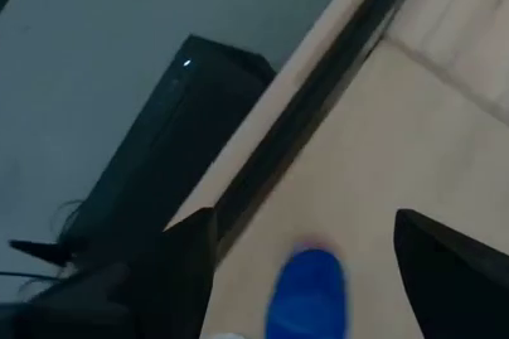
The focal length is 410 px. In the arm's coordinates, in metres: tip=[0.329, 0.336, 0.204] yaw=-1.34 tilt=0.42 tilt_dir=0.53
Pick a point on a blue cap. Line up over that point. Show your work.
Blue cap: at (308, 313)
Where the gripper would land: (325, 200)
Error right in the image ≈ -0.007 m
Error up in the image ≈ -0.047 m
Image right, in the arm's axes = (cos(yaw), sin(yaw)) = (cos(-1.34), sin(-1.34)) = (0.229, -0.973)
Image up, in the arm's axes = (-sin(yaw), cos(yaw)) = (0.973, 0.229)
Move = error right · image right + error up · image up = -0.007 · (0.229, -0.973) + (-0.047) · (0.973, 0.229) = (-0.047, -0.004) m
Goal = tip + move = (0.329, 0.336) + (-0.047, -0.004) = (0.282, 0.332) m
Length of the move = √((-0.047)² + (-0.004)²) = 0.047 m
Already lined up (within 0.02 m)? 0.047 ≥ 0.02, so no
